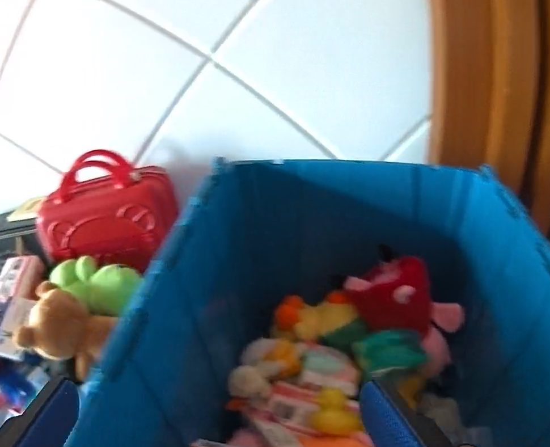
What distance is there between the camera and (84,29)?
0.543m

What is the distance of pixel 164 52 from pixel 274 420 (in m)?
0.639

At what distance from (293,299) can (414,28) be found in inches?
21.92

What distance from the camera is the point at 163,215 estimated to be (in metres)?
0.621

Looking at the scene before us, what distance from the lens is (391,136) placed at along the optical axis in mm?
690

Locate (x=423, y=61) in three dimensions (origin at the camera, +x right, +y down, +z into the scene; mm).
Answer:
(305, -325, 598)

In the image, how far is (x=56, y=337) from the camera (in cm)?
44.5

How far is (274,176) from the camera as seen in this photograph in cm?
48.0

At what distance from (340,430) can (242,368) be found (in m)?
0.141

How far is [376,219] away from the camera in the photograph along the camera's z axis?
1.590 feet

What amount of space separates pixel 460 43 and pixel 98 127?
714 millimetres

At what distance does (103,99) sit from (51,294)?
0.408 m

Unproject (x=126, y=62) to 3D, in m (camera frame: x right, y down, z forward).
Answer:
(-0.277, -0.329, 0.595)

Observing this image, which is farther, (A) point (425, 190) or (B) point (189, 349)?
(A) point (425, 190)

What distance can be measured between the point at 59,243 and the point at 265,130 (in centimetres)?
46.8

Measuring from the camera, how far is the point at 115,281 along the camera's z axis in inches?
21.04

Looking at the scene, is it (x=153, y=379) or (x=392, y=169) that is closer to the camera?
(x=153, y=379)

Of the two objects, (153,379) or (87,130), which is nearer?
(153,379)

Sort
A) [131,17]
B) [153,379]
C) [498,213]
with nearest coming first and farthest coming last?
1. [153,379]
2. [498,213]
3. [131,17]

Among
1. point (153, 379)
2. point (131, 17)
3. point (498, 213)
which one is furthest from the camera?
point (131, 17)

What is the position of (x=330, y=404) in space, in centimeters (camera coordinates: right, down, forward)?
(6.7, 19.4, 34.3)

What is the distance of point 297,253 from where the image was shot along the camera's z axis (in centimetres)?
53.1

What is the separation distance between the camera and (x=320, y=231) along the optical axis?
50.8 cm
